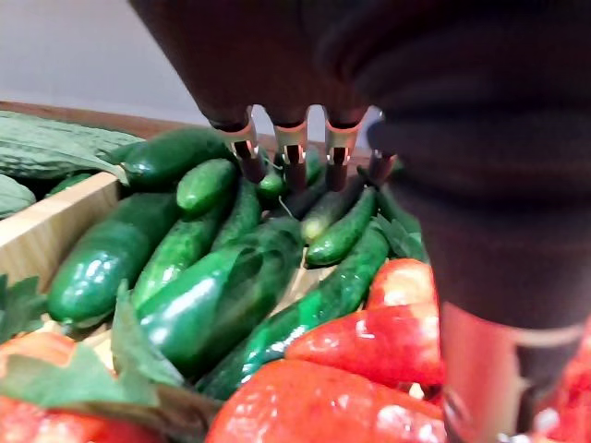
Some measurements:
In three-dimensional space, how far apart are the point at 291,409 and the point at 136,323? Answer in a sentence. As the crow flies, the point at 291,409 to the point at 136,323 is 8.4 cm.
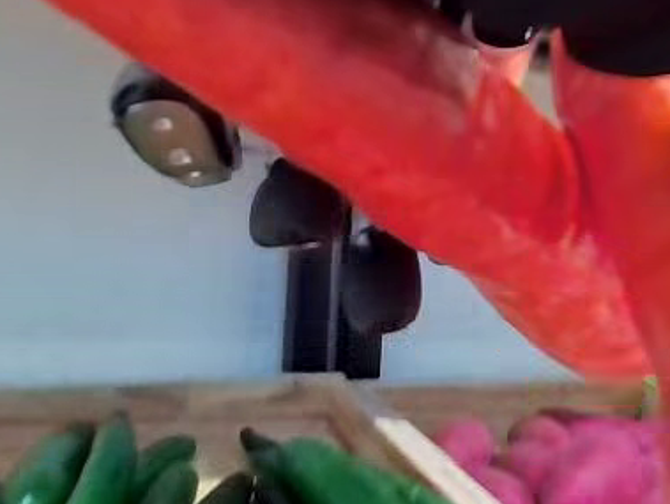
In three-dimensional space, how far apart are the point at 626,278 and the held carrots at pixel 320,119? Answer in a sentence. As the crow flies, the point at 626,278 to the held carrots at pixel 320,119 is 6.3 cm.
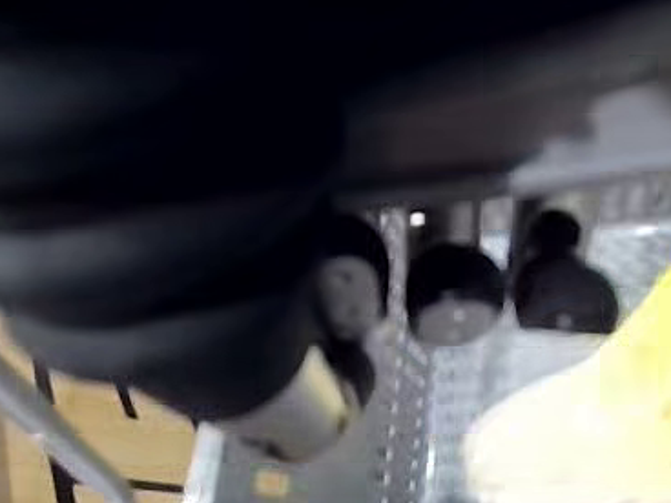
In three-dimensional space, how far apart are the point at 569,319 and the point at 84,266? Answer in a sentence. As the crow flies, the point at 569,319 to the point at 84,266 is 8.0 cm.
